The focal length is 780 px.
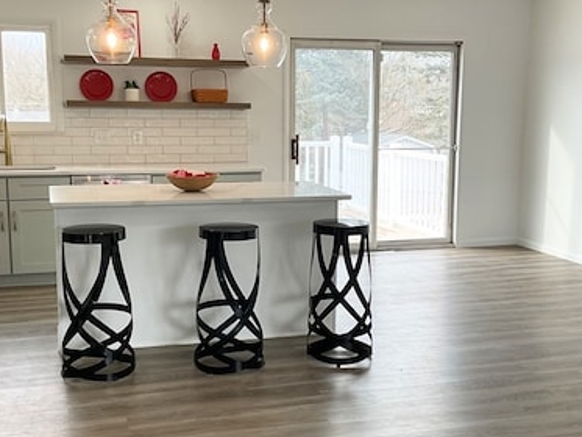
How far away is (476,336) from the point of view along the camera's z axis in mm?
4762

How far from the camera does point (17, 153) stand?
6517 millimetres

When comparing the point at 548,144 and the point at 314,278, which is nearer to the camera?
the point at 314,278

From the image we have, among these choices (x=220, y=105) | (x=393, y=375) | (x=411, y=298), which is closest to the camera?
(x=393, y=375)

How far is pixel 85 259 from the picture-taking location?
14.1 ft

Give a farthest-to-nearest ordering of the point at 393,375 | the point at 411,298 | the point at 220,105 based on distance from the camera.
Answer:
the point at 220,105 > the point at 411,298 > the point at 393,375

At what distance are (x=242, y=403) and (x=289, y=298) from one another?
1164 millimetres

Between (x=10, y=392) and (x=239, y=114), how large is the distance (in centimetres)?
378

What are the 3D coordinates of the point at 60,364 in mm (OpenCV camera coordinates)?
(-1246, 788, 4226)

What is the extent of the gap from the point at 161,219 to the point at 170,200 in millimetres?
280

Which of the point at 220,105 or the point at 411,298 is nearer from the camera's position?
the point at 411,298

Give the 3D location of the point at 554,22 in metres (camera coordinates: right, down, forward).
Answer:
(2.47, -1.84, 7.35)

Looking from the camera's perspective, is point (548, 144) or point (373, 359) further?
point (548, 144)

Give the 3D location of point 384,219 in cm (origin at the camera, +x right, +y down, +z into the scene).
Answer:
(94, 1, 782)

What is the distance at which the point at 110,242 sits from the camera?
4.04 meters

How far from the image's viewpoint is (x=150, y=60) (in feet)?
21.4

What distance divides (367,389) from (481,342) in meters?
1.09

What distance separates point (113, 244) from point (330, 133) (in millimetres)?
3729

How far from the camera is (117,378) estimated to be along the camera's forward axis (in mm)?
4001

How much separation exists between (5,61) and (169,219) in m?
2.89

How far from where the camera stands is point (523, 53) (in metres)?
7.77

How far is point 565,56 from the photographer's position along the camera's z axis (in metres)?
7.21

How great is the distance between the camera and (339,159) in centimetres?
751
